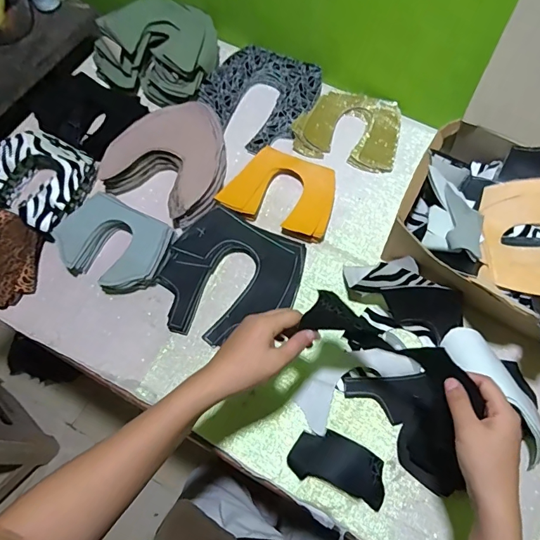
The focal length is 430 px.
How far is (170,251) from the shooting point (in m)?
0.634

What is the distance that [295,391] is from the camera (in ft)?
1.808

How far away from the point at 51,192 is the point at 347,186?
17.06 inches

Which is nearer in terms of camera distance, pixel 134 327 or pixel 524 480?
pixel 524 480

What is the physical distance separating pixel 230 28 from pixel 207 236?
42.6 cm

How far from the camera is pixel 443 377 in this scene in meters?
0.391

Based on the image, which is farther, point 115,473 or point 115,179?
point 115,179

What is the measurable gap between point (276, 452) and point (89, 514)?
0.234 meters

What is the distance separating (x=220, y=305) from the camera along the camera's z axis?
602mm

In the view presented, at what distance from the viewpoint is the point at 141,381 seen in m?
0.574

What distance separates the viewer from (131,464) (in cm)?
36.5

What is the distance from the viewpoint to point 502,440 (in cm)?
33.2

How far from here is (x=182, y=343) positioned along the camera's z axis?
591 millimetres

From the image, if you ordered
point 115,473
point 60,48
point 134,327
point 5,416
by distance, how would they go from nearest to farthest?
point 115,473 < point 134,327 < point 60,48 < point 5,416

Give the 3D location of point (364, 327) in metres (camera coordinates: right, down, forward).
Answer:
(0.098, 0.060, 0.427)

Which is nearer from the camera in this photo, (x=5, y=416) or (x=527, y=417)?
(x=527, y=417)

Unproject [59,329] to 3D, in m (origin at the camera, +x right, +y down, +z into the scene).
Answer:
(-0.289, 0.086, 0.618)

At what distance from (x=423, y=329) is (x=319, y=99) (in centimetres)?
41.5

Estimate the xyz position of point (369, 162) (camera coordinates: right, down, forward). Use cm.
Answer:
(16.1, -16.8, 68.1)

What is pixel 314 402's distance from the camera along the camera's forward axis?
535 millimetres

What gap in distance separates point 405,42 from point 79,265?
572mm

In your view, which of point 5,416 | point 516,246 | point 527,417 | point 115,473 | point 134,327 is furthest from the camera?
point 5,416

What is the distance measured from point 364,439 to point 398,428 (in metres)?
0.046
